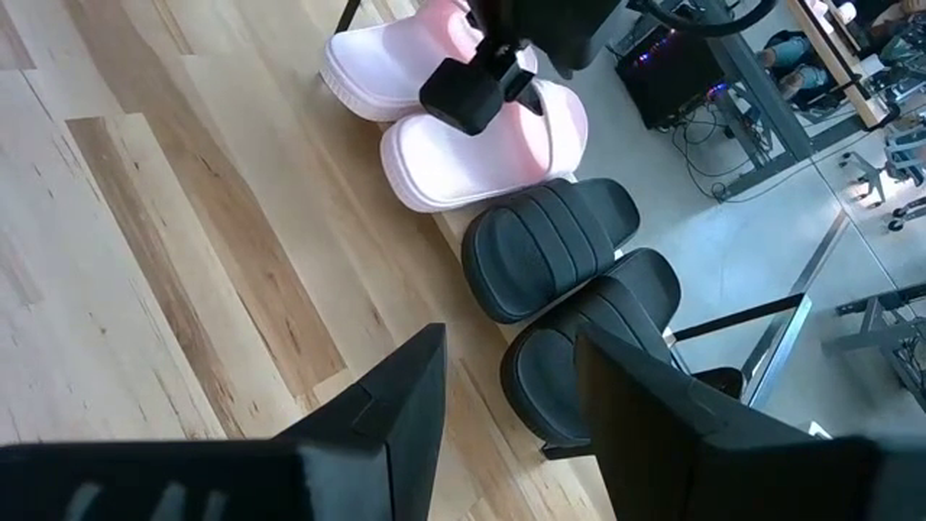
What is the lateral distance, with direction, from the gripper tips to the black slide at <541, 240>? Answer in a sentence.
Answer:
My estimate is 4.3 centimetres right.
Forward distance along the tool axis, fingertips to the black slide at <541, 240>? Answer in a sentence.
Answer:
The black slide at <541, 240> is 25.6 centimetres ahead.
